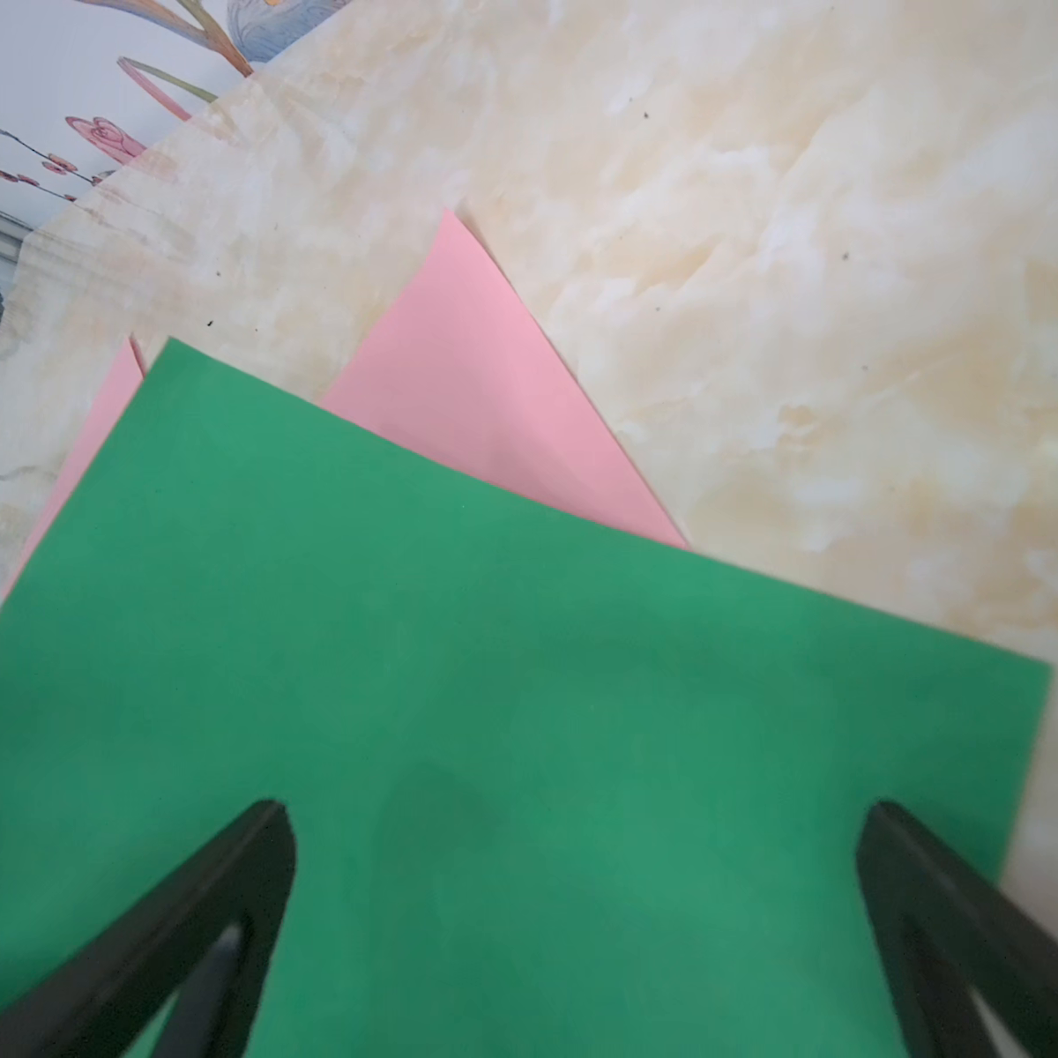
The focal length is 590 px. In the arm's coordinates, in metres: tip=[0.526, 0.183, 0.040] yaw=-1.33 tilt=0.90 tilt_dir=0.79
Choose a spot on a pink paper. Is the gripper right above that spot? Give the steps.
Pink paper: at (457, 380)
Going straight down, the gripper lands at: (649, 818)
Error right in the picture ≈ -0.060 m
Error up in the picture ≈ 0.103 m
Picture right, in the arm's axes = (cos(yaw), sin(yaw)) = (cos(-1.33), sin(-1.33)) = (0.238, -0.971)
Picture up, in the arm's axes = (-sin(yaw), cos(yaw)) = (0.971, 0.238)
Move = error right × picture right + error up × picture up = -0.060 × (0.238, -0.971) + 0.103 × (0.971, 0.238) = (0.086, 0.083) m
Goal = tip + move = (0.526, 0.183) + (0.086, 0.083) = (0.612, 0.266) m
Length of the move = √(0.086² + 0.083²) = 0.120 m
Lined up (within 0.02 m)? 0.120 ≥ 0.02, so no
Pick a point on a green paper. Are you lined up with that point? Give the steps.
Green paper: at (580, 736)
Going straight down, the gripper lands at: (649, 818)
Error right in the picture ≈ -0.015 m
Error up in the picture ≈ 0.013 m
Picture right, in the arm's axes = (cos(yaw), sin(yaw)) = (cos(-1.33), sin(-1.33)) = (0.238, -0.971)
Picture up, in the arm's axes = (-sin(yaw), cos(yaw)) = (0.971, 0.238)
Move = error right × picture right + error up × picture up = -0.015 × (0.238, -0.971) + 0.013 × (0.971, 0.238) = (0.009, 0.018) m
Goal = tip + move = (0.526, 0.183) + (0.009, 0.018) = (0.535, 0.201) m
Length of the move = √(0.009² + 0.018²) = 0.02012 m
Lined up (within 0.02 m)? 0.02012 ≥ 0.02, so no
